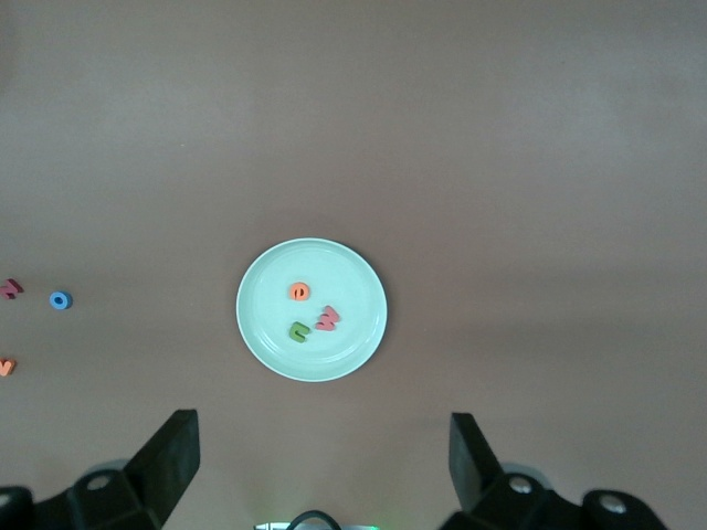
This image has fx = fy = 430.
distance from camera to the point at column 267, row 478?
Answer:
646 millimeters.
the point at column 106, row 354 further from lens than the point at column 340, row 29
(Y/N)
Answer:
Y.
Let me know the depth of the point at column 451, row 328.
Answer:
587 millimeters.
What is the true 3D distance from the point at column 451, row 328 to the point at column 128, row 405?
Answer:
482 millimeters.
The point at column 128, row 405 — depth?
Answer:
624 millimeters.
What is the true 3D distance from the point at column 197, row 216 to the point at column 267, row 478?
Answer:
404 millimeters.
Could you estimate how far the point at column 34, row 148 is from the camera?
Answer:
546 millimeters.
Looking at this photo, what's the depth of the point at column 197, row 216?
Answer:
561 millimeters.
